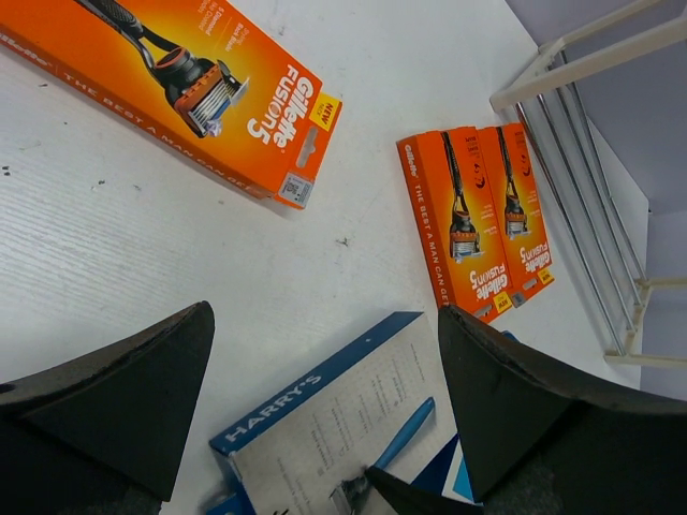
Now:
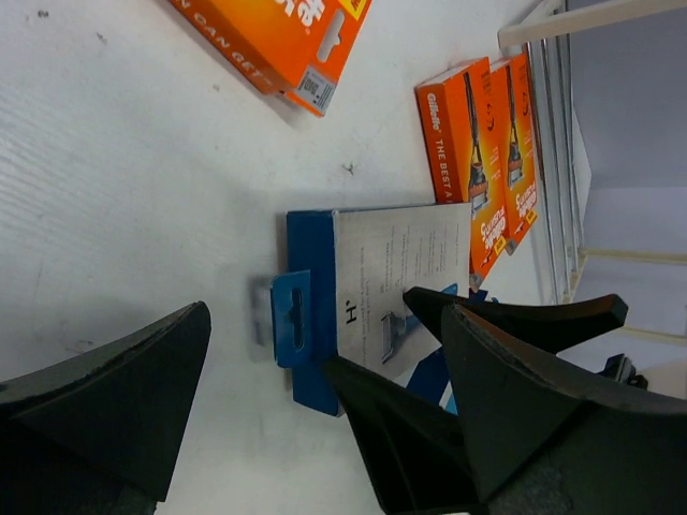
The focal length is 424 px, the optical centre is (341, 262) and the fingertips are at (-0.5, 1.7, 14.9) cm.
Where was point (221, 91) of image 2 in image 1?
[225, 204]
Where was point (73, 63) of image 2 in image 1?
[120, 207]
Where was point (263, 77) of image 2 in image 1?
[253, 189]
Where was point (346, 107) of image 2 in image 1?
[334, 194]
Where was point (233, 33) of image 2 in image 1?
[223, 166]
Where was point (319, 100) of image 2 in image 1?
[299, 197]
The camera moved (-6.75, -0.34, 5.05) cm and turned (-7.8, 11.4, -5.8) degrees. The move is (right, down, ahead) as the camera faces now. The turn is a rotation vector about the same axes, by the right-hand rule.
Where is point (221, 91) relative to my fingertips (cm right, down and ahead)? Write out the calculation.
Same point in image 1: (225, 204)
Lens distortion: small
Corrected for the turn = (225, 204) rotated by (7.8, -11.4, 5.8) degrees = (133, 119)
Parallax in x = 133 - 221 = -88 px
Pixels from centre = 133 - 341 = -208 px
Depth = (focal length · move right - pixels from centre · move ahead) / parallax = (424 · (-6.75) - (-208) · 5.05) / (-88) = (-2862 - (-1050.4)) / (-88) = -1811.6 / (-88) = 20.6 cm
Right of the camera = (x - centre x) · depth / focal length = (221 - 341) · 20.6 / 424 = -5.8 cm
Down from the camera = (y - centre y) · depth / focal length = (91 - 262) · 20.6 / 424 = -8.3 cm
From the fingertips = (right, down, depth) - fingertips = (-5.8, -8.3, 20.6) - (-0.5, 1.7, 14.9) = (-5.3, -10.0, 5.7) cm
Would the fingertips close on that exact spot? no
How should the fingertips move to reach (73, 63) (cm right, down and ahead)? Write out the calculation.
Same point in image 1: (120, 207)
Lens distortion: small
Corrected for the turn = (120, 207) rotated by (7.8, -11.4, 5.8) degrees = (0, 103)
Parallax in x = 0 - 73 = -73 px
Pixels from centre = 0 - 341 = -341 px
Depth = (focal length · move right - pixels from centre · move ahead) / parallax = (424 · (-6.75) - (-341) · 5.05) / (-73) = (-2862 - (-1722.05)) / (-73) = -1139.95 / (-73) = 15.6 cm
Right of the camera ≈ -10.0 cm
Down from the camera ≈ -7.4 cm
From the fingertips = (right, down, depth) - fingertips = (-10.0, -7.4, 15.6) - (-0.5, 1.7, 14.9) = (-9.5, -9.1, 0.7) cm
Would the fingertips close on that exact spot? no
